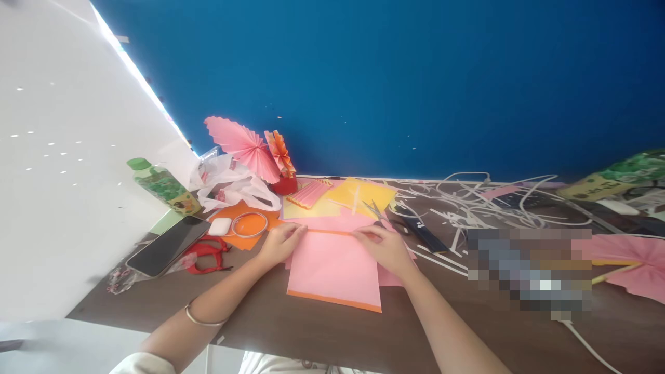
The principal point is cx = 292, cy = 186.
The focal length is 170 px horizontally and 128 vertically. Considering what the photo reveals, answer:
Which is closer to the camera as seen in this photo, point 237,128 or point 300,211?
point 237,128

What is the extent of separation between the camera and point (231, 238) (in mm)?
375

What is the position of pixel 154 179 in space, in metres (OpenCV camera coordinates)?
(-0.277, -0.018, 0.332)

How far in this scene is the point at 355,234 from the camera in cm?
30.6

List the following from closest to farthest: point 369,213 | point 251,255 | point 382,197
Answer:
point 251,255, point 369,213, point 382,197

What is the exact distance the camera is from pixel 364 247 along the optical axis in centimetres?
29.6

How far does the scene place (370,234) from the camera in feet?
1.035

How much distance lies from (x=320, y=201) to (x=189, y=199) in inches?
13.23

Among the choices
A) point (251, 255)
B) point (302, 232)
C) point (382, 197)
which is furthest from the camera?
point (382, 197)

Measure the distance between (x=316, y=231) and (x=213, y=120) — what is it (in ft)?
1.099

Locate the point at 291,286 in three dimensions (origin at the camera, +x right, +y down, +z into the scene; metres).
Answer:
(-0.003, 0.235, 0.295)

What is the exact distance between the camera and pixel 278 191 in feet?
1.588

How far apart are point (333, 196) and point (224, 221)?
0.990 ft

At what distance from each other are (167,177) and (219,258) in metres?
0.248

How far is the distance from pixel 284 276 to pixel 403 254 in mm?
210

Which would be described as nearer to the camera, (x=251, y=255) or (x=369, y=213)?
(x=251, y=255)

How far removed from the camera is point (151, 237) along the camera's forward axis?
395 mm

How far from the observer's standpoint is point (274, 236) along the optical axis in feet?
0.972

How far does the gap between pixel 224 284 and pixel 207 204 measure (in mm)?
203

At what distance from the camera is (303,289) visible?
29.2 cm

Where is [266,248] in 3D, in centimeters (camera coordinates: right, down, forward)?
(-4.5, 14.4, 29.0)

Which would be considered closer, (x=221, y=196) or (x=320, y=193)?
(x=221, y=196)

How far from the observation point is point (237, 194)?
405 mm
